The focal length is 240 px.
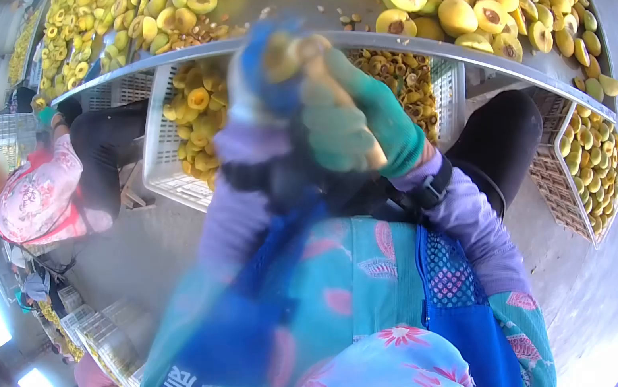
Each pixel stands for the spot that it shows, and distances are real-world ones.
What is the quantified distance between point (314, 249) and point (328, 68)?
169 mm

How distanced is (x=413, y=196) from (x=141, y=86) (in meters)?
1.074

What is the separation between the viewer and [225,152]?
252mm

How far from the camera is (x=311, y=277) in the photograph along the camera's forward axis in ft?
0.705

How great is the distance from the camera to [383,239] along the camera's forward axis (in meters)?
0.244

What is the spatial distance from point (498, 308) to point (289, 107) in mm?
298

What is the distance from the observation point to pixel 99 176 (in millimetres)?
603

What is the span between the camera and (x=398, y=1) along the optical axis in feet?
0.816

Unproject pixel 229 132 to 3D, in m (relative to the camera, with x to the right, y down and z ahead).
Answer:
(-0.086, -0.065, 0.249)

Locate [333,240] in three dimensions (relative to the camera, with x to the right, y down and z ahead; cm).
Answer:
(2.5, 4.8, 24.7)

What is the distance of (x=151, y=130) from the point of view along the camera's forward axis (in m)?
0.619

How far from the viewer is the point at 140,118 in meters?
0.654

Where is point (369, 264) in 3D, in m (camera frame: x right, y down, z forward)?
(0.057, 0.068, 0.221)

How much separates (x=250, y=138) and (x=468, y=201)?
25.0 centimetres

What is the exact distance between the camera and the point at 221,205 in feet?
0.921

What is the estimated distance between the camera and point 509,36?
0.760 ft

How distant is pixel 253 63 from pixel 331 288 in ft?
0.796
